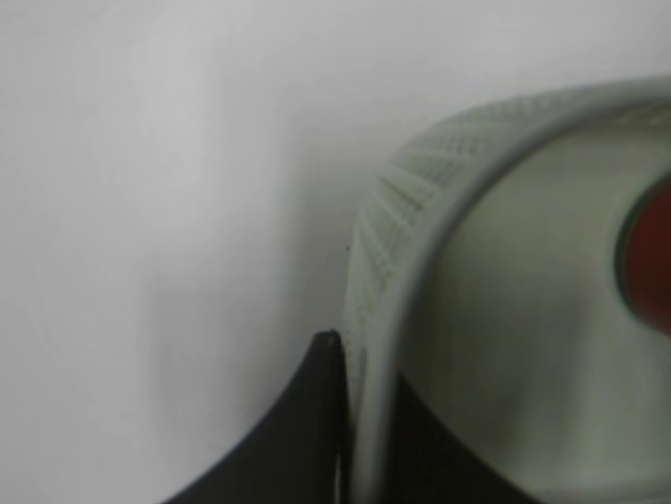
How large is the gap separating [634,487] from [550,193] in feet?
0.374

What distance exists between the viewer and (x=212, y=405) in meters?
0.197

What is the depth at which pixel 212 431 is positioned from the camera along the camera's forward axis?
20.0cm

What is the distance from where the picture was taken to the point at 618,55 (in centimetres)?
18.2

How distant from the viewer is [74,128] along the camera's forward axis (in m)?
0.168

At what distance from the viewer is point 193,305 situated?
0.613 ft

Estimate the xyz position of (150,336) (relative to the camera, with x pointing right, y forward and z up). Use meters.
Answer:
(-0.068, 0.188, -0.036)

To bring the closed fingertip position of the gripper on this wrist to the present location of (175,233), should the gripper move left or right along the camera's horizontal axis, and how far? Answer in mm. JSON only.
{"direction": "left", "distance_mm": 59}

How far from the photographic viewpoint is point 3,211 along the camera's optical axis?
17.2 centimetres

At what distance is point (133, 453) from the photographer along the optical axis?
198mm

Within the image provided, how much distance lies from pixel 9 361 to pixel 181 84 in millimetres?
115

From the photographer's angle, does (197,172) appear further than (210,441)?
No

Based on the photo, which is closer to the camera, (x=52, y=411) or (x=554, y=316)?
(x=554, y=316)

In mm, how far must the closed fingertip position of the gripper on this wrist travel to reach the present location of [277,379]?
84

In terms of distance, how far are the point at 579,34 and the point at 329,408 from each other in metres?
0.159

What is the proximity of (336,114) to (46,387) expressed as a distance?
0.143 m

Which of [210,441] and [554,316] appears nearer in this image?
[554,316]

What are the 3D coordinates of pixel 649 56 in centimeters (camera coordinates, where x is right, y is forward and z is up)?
(10.9, 18.3, 6.4)

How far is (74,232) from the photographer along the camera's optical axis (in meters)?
0.176

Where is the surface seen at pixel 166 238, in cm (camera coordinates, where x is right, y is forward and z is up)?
(-6.0, 18.0, 0.0)

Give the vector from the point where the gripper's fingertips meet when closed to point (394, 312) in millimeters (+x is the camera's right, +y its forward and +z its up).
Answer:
(15, 41, 9)

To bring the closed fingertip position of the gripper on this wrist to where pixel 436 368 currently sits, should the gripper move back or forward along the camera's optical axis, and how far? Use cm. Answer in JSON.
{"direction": "forward", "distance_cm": 4.7}

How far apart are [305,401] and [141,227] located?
0.376 ft

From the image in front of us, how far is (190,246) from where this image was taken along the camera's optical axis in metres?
0.182

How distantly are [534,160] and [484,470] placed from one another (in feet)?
0.378
